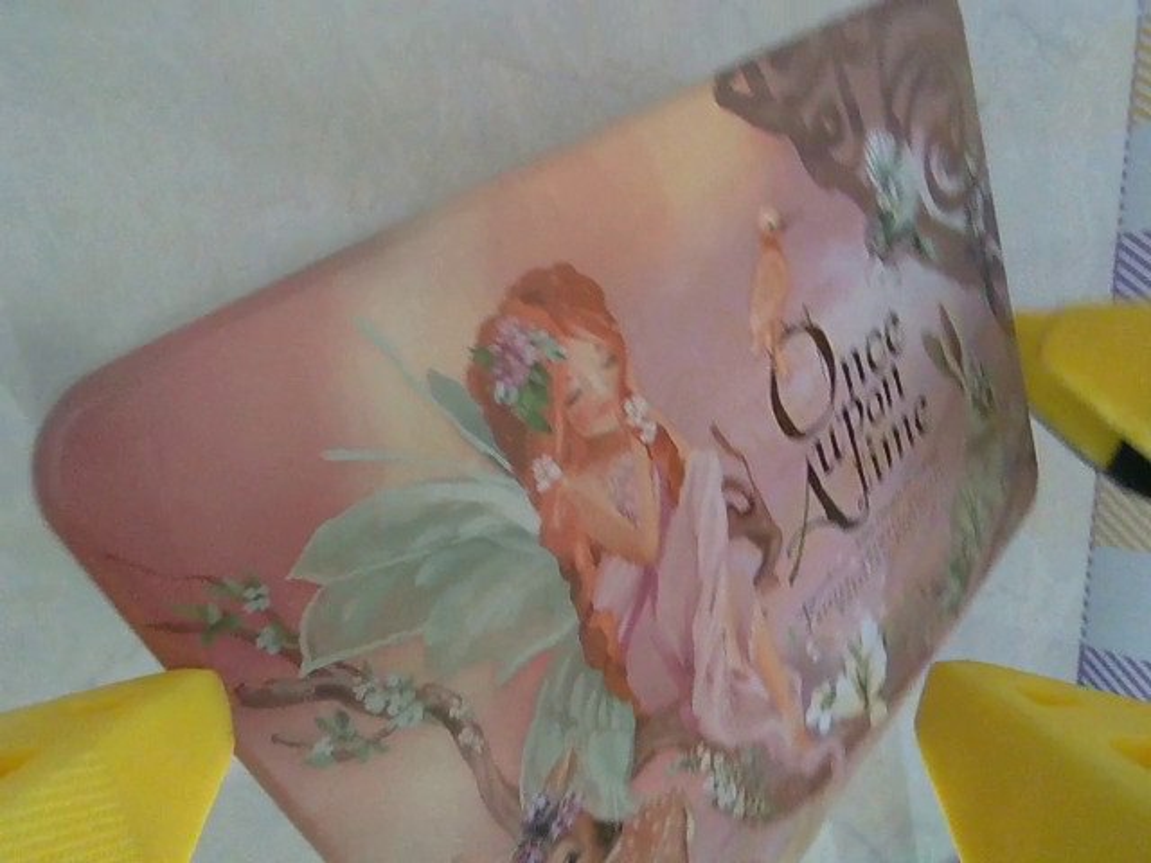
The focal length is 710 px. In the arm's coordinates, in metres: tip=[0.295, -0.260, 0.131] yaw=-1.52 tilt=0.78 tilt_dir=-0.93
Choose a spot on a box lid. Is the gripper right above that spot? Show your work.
Box lid: at (594, 468)
Going straight down, the gripper lands at: (472, 651)
Error right in the picture ~ 0.025 m
Error up in the picture ~ 0.027 m
Picture right, in the arm's axes = (cos(yaw), sin(yaw)) = (cos(-1.52), sin(-1.52)) = (0.051, -0.999)
Picture up, in the arm's axes = (-sin(yaw), cos(yaw)) = (0.999, 0.051)
Move = error right * picture right + error up * picture up = 0.025 * (0.051, -0.999) + 0.027 * (0.999, 0.051) = (0.028, -0.024) m
Target = tip + move = (0.295, -0.260) + (0.028, -0.024) = (0.323, -0.284) m
Length of the move = sqrt(0.028**2 + (-0.024)**2) = 0.037 m
Lined up (within 0.02 m)? 0.037 >= 0.02, so no
